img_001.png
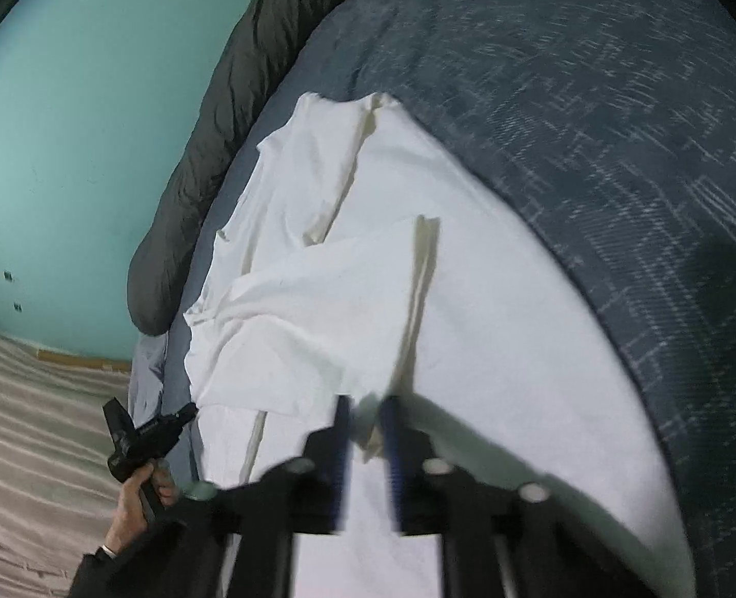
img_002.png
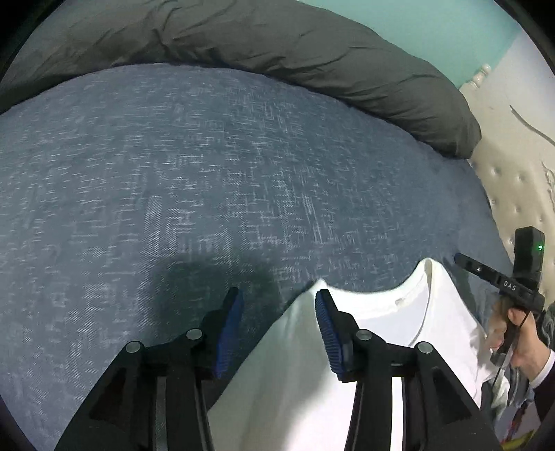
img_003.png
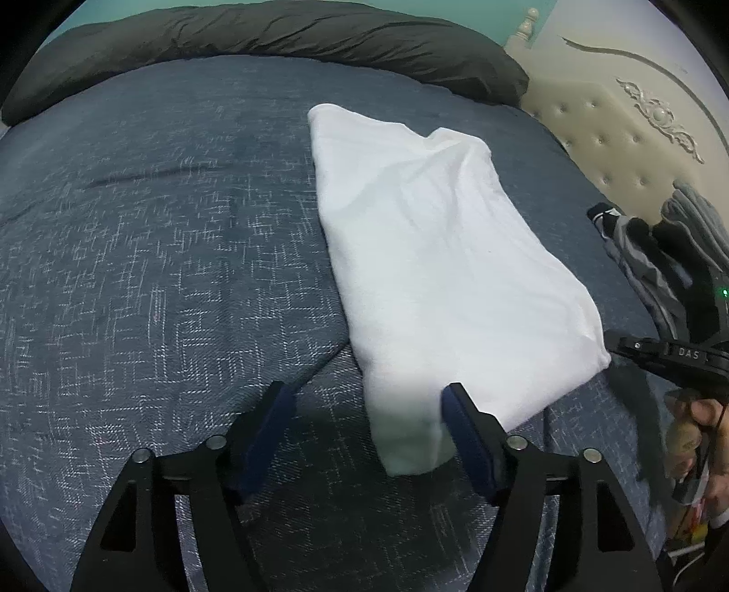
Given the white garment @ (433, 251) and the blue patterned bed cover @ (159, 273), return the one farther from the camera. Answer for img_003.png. The white garment.
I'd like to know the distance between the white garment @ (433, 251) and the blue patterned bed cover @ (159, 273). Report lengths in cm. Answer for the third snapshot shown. 17.5 cm.
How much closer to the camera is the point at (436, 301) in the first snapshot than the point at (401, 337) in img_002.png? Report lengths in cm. 4.6 cm.
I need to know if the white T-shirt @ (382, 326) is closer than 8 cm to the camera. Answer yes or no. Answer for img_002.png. No.
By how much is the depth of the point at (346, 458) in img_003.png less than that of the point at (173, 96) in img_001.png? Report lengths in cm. 62.9 cm.
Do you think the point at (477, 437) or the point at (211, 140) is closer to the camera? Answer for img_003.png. The point at (477, 437).
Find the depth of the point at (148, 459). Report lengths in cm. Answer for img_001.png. 31.0 cm.
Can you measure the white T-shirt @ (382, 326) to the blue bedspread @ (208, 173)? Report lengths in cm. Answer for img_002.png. 20.7 cm.
